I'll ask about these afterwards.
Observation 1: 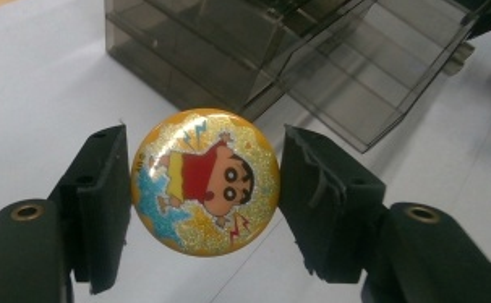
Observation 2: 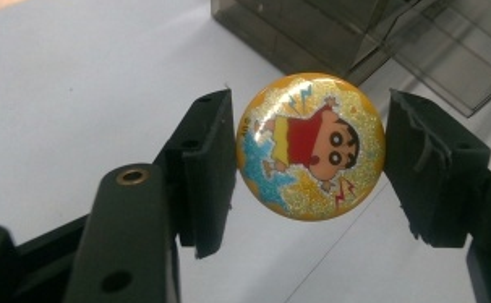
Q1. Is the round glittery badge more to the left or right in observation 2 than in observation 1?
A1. right

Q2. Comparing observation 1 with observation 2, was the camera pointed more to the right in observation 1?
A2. yes

